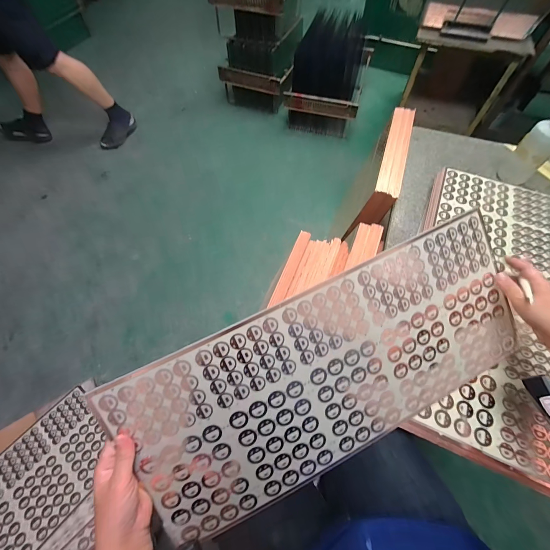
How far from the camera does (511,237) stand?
1.879 feet

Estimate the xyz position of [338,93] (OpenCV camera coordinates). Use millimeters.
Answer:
(332, -945, 1395)

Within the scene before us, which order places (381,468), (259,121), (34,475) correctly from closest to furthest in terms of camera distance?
(381,468) → (34,475) → (259,121)

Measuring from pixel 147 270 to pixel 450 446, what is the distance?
3.821 ft

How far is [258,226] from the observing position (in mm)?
1255

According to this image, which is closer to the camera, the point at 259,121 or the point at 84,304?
the point at 84,304

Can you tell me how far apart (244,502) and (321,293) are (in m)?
0.31

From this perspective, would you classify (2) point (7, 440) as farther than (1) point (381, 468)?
Yes

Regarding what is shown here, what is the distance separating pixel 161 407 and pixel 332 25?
2.06m

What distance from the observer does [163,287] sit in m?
1.14

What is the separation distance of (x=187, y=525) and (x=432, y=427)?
376mm

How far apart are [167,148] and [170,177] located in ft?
0.86

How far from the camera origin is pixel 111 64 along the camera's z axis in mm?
2103

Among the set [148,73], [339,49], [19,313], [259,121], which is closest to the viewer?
[19,313]

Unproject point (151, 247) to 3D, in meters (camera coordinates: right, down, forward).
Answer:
(-0.564, -0.125, 1.236)

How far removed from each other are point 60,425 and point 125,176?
47.21 inches

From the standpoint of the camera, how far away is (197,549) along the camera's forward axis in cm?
31.3

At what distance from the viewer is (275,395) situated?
366 millimetres

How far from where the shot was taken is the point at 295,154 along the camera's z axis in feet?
4.96

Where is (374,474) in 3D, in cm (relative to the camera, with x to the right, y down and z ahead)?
(15.8, 31.6, 42.5)

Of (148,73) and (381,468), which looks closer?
(381,468)

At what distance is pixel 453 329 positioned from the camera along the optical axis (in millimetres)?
427

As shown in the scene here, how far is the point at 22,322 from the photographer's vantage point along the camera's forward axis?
41.62 inches
